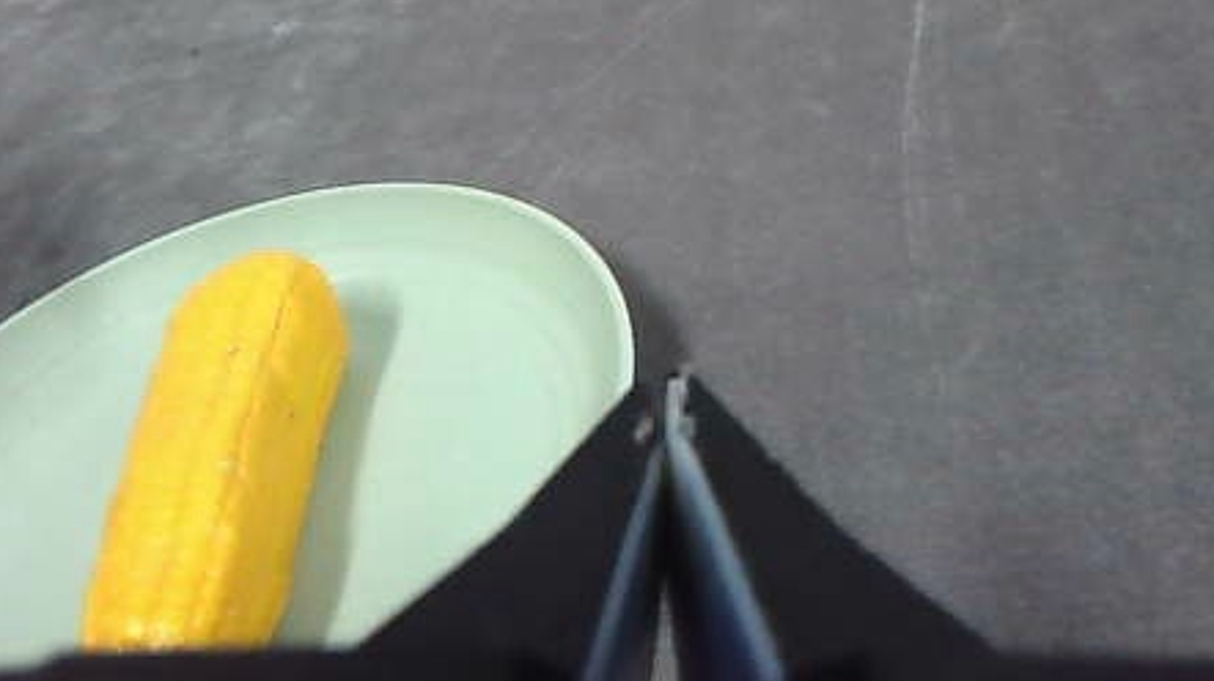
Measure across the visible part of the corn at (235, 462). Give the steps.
True size ~ 4.0 cm
Edge pixels: (132, 436), (311, 481)
Apparent size = sqrt((311 - 132)**2 + (481 - 436)**2) = 185 px
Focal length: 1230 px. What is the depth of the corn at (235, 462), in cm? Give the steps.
Depth = focal length * true size / apparent size = 1230 * 4.0 / 185 = 26.6 cm
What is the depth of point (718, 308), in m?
0.333
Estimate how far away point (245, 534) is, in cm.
25.5
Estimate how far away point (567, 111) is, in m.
0.439
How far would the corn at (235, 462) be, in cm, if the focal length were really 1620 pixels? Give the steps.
Depth = focal length * true size / apparent size = 1620 * 4.0 / 185 = 35.0 cm
